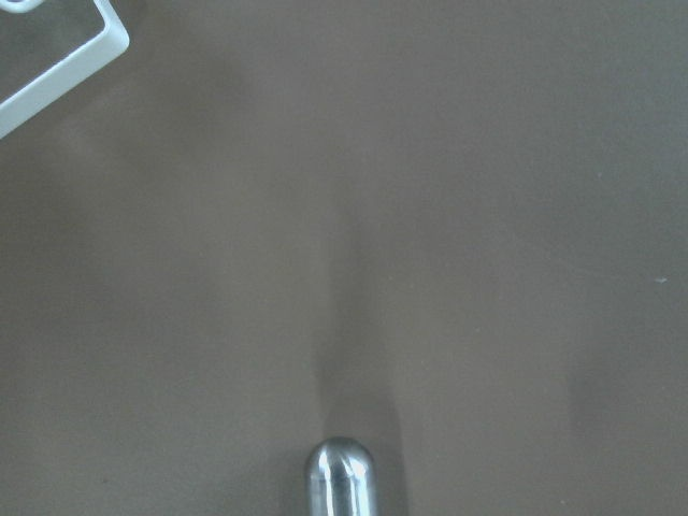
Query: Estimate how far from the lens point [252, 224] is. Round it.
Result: 7 inches
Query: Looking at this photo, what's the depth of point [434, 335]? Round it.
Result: 7 inches
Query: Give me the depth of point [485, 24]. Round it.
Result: 7 inches
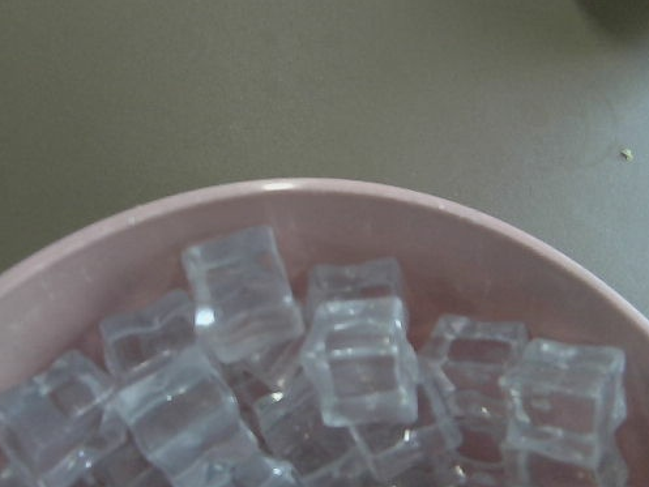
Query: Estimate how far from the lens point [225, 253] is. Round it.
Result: 6 inches
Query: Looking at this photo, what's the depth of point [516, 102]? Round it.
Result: 11 inches
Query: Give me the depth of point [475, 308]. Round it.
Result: 6 inches
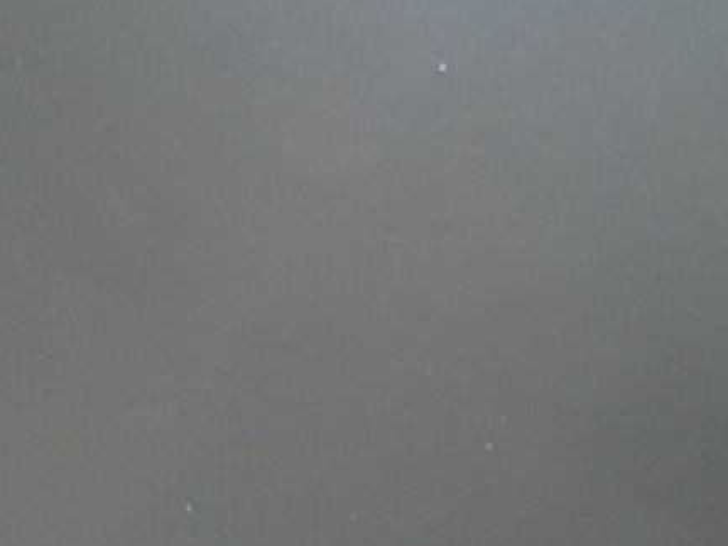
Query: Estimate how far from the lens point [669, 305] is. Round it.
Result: 10 inches
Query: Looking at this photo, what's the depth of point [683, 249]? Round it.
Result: 10 inches
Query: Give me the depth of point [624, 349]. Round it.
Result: 10 inches
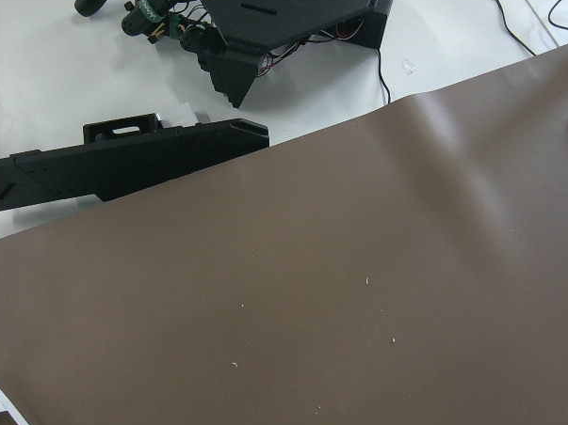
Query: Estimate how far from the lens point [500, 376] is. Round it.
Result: 19 inches
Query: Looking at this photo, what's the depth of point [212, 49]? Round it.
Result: 24 inches
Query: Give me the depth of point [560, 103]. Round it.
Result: 23 inches
